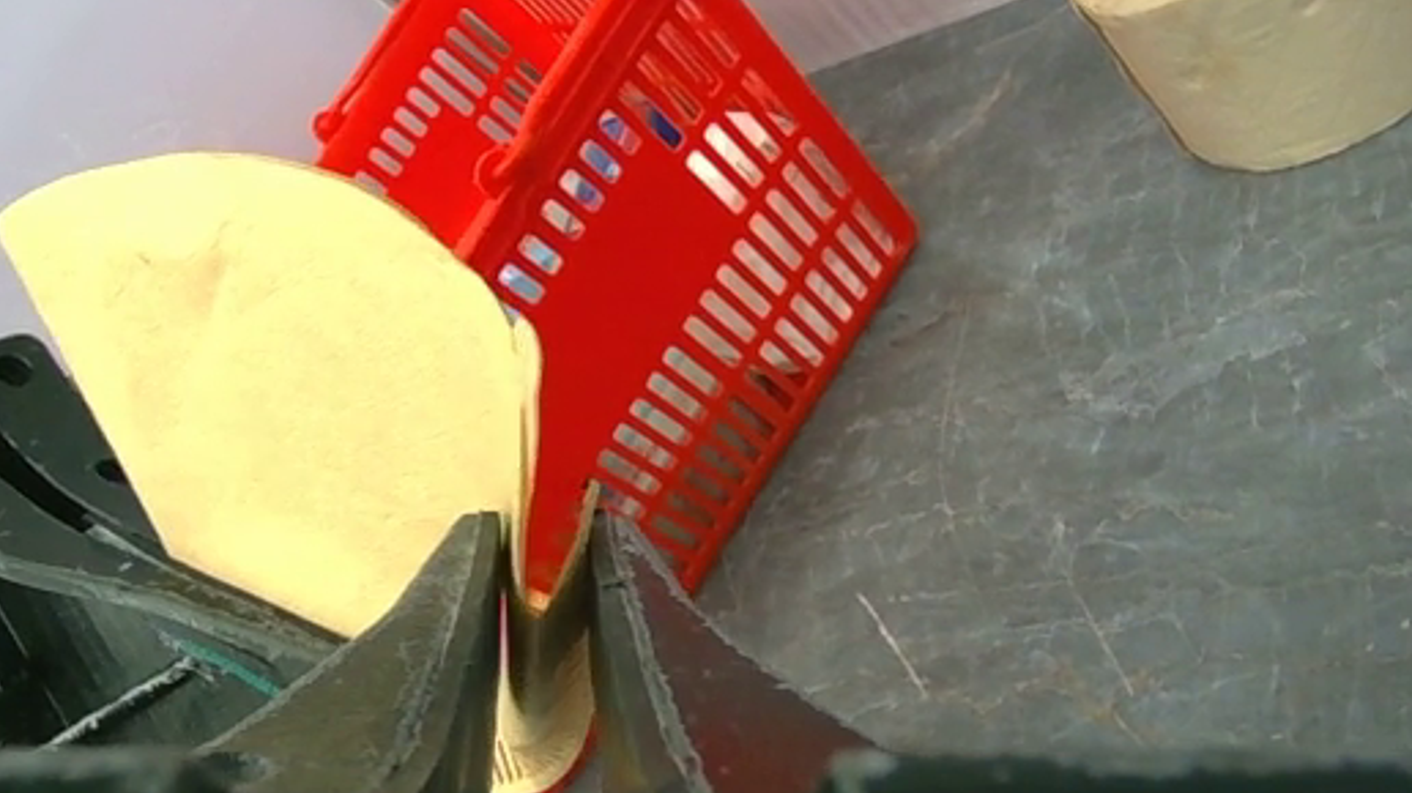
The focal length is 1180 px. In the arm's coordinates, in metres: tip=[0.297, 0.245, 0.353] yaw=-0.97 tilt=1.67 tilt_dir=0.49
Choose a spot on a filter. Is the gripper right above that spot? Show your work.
Filter: pixel (280, 389)
Where the gripper would land: below the picture
Offset right in the picture: about -0.027 m
Offset up in the picture: about 0.031 m
Picture right, in the arm's axes = (cos(yaw), sin(yaw)) = (cos(-0.97), sin(-0.97)) = (0.565, -0.825)
Picture up, in the arm's axes = (-sin(yaw), cos(yaw)) = (0.825, 0.565)
Move = offset right * picture right + offset up * picture up = -0.027 * (0.565, -0.825) + 0.031 * (0.825, 0.565) = (0.010, 0.040) m
Target = tip + move = (0.297, 0.245) + (0.010, 0.040) = (0.307, 0.285) m
Distance to move = sqrt(0.010^2 + 0.040^2) = 0.041 m
Lined up (within 0.02 m)? 0.041 >= 0.02, so no
